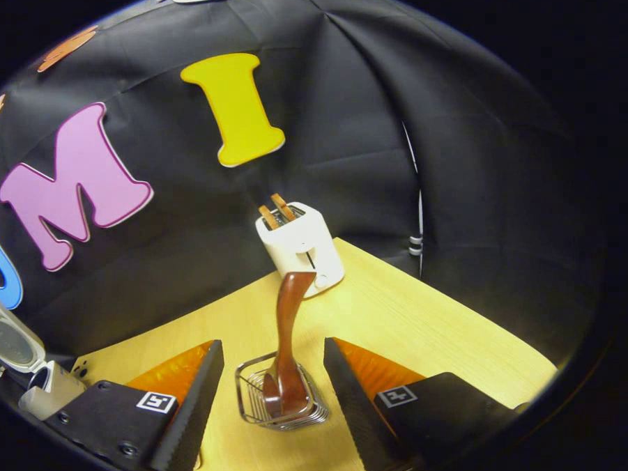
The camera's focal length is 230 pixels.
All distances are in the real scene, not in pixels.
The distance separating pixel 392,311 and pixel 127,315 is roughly 65.1 cm.
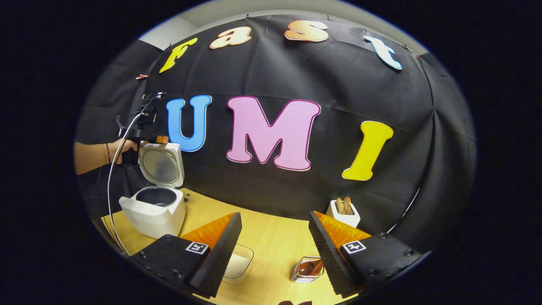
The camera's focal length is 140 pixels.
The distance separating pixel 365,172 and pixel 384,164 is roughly 11.0 cm.
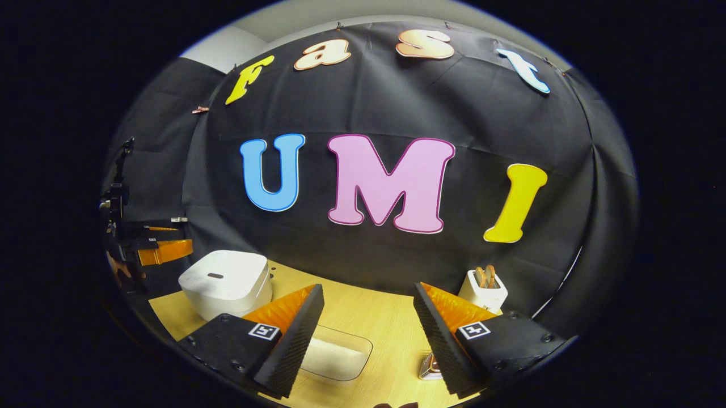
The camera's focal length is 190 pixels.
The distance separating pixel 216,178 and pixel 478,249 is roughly 118.6 cm.
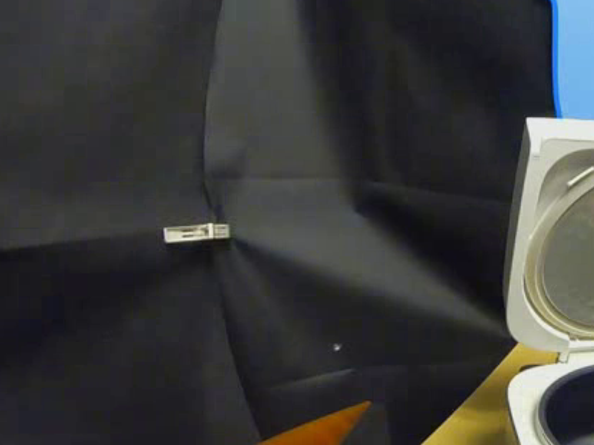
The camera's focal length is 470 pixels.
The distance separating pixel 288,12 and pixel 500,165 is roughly 43.4 cm.
